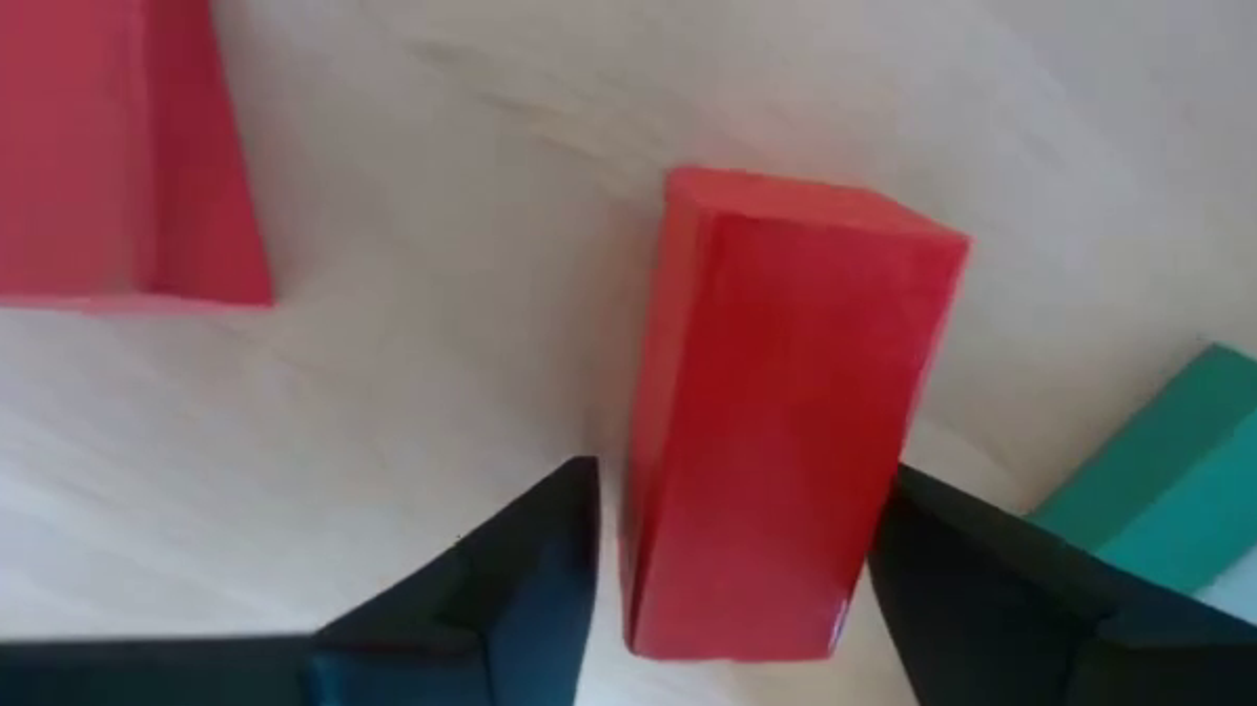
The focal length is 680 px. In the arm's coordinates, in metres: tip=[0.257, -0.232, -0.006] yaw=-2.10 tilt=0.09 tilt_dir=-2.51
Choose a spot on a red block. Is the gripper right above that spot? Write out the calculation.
Red block: at (778, 400)
Going straight down, the gripper lands at: (725, 488)
Error right in the picture ≈ 0.001 m
Error up in the picture ≈ 0.026 m
Picture right, in the arm's axes = (cos(yaw), sin(yaw)) = (cos(-2.10), sin(-2.10)) = (-0.505, -0.863)
Picture up, in the arm's axes = (-sin(yaw), cos(yaw)) = (0.863, -0.505)
Move = error right · picture right + error up · picture up = 0.001 · (-0.505, -0.863) + 0.026 · (0.863, -0.505) = (0.022, -0.014) m
Goal = tip + move = (0.257, -0.232) + (0.022, -0.014) = (0.279, -0.246) m
Length of the move = √(0.022² + (-0.014)²) = 0.026 m
Lined up (within 0.02 m)? 0.026 ≥ 0.02, so no
